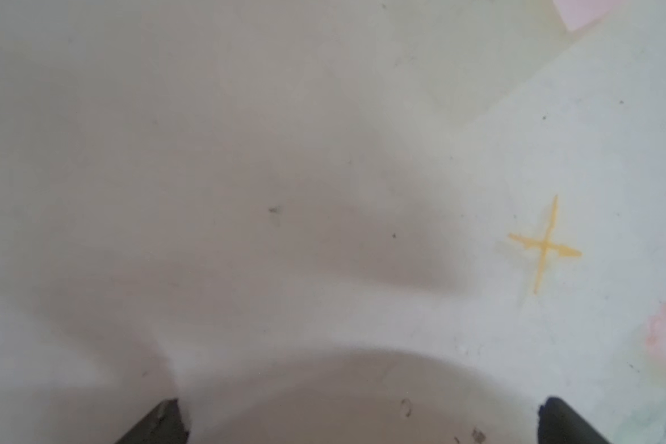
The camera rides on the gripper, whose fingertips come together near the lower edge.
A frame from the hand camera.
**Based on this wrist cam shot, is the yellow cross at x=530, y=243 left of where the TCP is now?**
No.

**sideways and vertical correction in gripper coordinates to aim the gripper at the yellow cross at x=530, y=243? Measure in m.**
right 0.056, then up 0.021

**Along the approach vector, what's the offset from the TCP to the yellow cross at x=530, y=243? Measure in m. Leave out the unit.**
0.046

